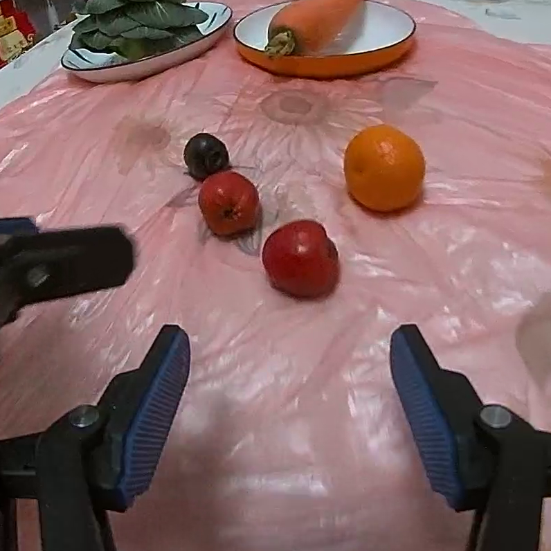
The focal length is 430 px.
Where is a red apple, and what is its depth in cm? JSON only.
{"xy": [300, 255], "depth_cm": 17.7}
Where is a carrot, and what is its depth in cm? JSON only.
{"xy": [307, 23], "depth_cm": 31.7}
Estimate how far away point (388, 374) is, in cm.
15.3
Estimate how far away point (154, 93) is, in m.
0.319
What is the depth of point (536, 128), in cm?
25.3
